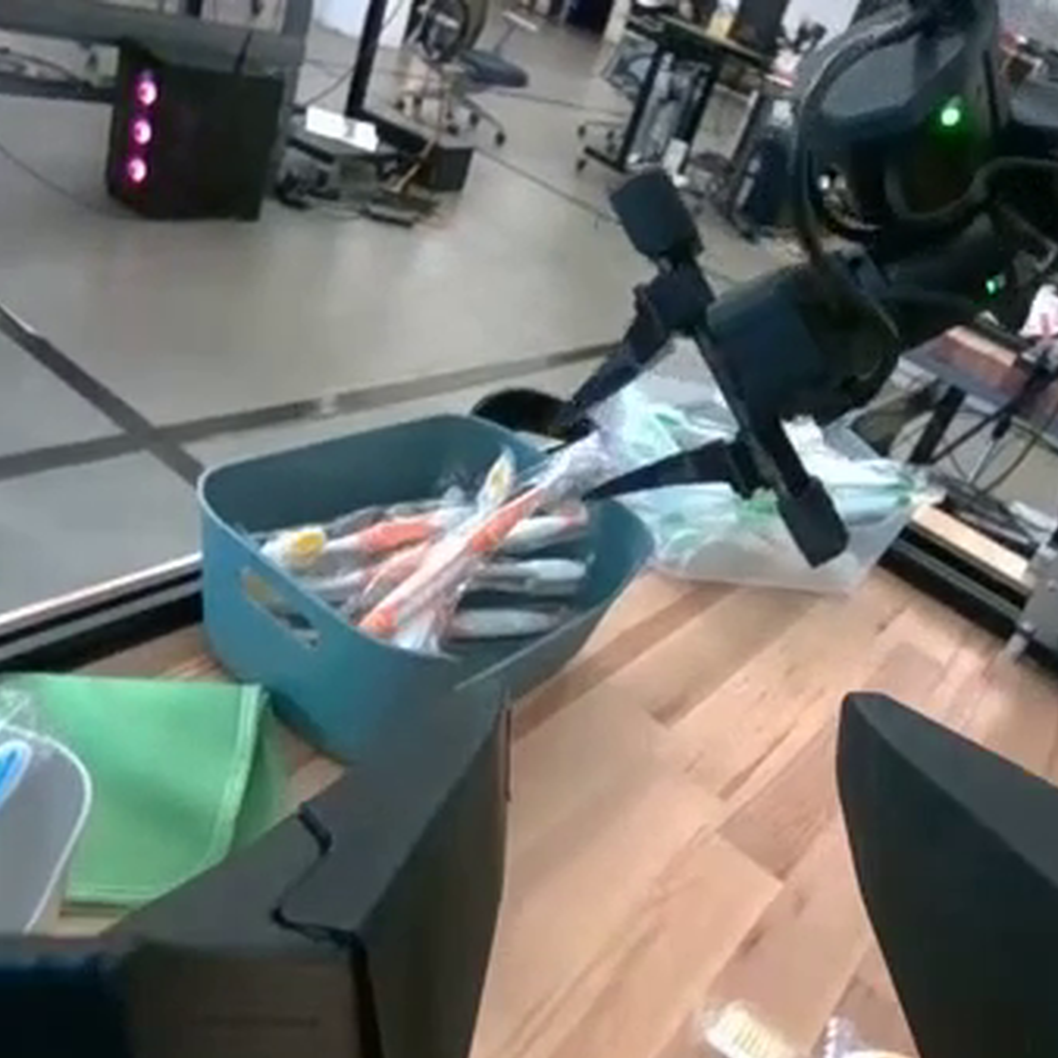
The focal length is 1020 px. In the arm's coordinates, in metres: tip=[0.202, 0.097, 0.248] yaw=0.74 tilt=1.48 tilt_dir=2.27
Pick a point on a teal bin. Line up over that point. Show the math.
Teal bin: at (421, 611)
Where the gripper would land: below the picture
Gap right in the picture ≈ -0.022 m
Gap up in the picture ≈ 0.321 m
Picture right, in the arm's axes = (cos(yaw), sin(yaw)) = (cos(0.74), sin(0.74)) = (0.738, 0.674)
Picture up, in the arm's axes = (-sin(yaw), cos(yaw)) = (-0.674, 0.738)
Move = gap right × picture right + gap up × picture up = -0.022 × (0.738, 0.674) + 0.321 × (-0.674, 0.738) = (-0.233, 0.222) m
New position = tip + move = (0.202, 0.097) + (-0.233, 0.222) = (-0.031, 0.319) m
Length of the move = √((-0.233)² + 0.222²) = 0.322 m
Lined up already (within 0.02 m)? 0.322 ≥ 0.02, so no
